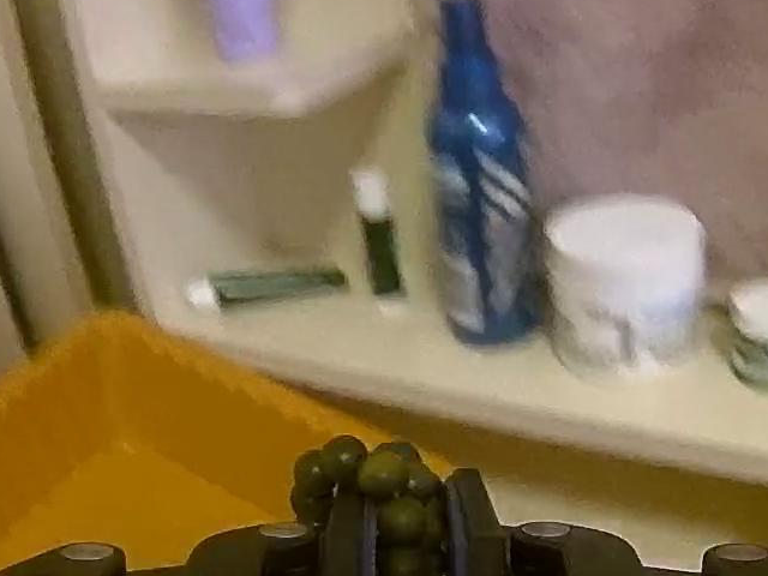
Q1. What distance separates the white jar at [629, 297] from the camera, in centimeters? A rough figure will do. Spell it out.
A1. thirty-four centimetres

Q2. Where in the image can you see a cream shelf?
A2. [649, 418]

Q3. Where along the depth axis is the blue spray bottle, counting from the camera, in centimeters? A rough figure will do. Spell it out.
A3. thirty-six centimetres

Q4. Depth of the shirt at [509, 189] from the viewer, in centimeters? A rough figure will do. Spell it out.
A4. can't see any shirt

Q5. Tell me the distance from the camera to the tray at [28, 465]. Give it in centimeters. A rough figure will do. Spell it out.
A5. forty-one centimetres

